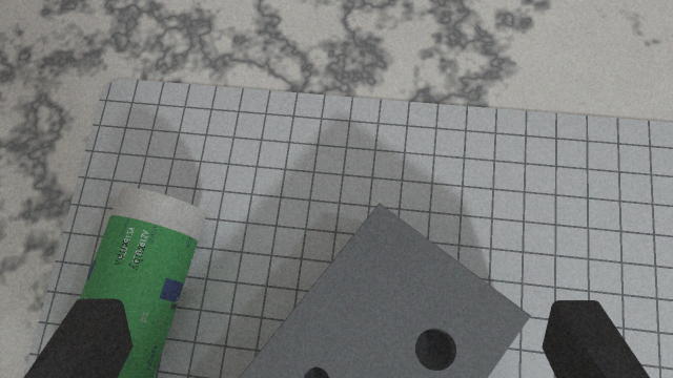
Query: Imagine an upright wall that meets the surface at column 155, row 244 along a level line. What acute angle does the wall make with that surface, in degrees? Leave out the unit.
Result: 59
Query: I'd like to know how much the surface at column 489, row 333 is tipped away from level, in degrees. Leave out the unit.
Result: 0
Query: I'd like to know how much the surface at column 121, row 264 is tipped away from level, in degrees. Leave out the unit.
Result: 1
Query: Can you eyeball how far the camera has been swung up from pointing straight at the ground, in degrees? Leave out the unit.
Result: 17
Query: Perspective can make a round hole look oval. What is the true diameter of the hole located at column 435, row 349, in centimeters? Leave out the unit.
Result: 2
